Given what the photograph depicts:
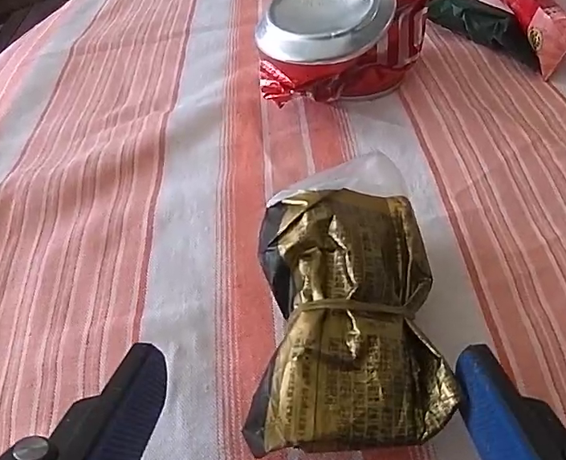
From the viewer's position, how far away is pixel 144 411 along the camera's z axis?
101 millimetres

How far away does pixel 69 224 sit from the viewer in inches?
7.61

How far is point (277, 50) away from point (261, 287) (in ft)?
0.32

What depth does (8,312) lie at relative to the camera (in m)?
0.17

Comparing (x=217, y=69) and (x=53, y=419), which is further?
(x=217, y=69)

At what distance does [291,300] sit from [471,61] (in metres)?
0.18

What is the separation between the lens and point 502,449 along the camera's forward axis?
0.265ft

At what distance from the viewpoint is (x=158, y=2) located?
1.102 ft

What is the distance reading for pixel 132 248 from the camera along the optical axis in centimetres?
18.0

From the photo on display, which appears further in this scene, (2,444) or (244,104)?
(244,104)

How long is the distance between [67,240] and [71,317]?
37mm

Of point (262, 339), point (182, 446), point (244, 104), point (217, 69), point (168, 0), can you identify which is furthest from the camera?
point (168, 0)

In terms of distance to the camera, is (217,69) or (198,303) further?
(217,69)

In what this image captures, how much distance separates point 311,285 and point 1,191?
0.17m

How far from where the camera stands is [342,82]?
0.690 feet

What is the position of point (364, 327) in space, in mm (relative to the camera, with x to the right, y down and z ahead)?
(20, 24, 117)

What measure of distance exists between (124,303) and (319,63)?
4.58 inches

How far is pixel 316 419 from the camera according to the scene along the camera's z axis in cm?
10.5

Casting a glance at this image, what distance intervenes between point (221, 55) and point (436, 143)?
0.14 metres

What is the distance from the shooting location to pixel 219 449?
12.7cm

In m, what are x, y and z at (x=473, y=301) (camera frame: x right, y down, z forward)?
(0.060, 0.023, 0.145)

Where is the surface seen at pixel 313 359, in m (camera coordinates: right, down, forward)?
(0.007, 0.031, 0.113)

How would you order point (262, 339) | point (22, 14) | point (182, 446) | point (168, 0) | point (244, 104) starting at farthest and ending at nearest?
point (22, 14) → point (168, 0) → point (244, 104) → point (262, 339) → point (182, 446)
